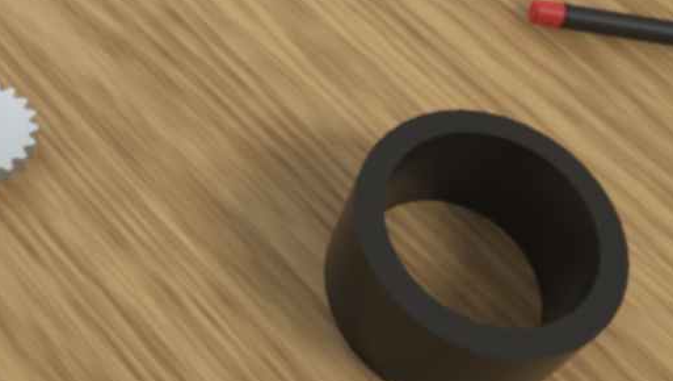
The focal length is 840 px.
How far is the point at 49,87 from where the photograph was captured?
13.16 inches

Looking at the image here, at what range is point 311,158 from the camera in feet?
1.130

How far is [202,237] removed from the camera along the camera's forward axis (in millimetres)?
314

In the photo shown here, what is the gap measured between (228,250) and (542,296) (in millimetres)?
122

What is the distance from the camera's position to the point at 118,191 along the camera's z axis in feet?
1.037

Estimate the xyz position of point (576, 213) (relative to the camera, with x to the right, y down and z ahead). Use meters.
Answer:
(0.086, 0.008, 0.307)

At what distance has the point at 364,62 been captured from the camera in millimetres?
380

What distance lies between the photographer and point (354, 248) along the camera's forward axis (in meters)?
0.277

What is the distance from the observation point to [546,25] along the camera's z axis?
0.415m

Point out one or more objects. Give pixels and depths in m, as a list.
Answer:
- marker (656, 30): 0.419 m

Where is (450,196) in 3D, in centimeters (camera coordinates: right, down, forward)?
(4.6, 0.2, 34.3)

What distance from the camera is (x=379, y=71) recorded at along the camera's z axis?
14.91 inches
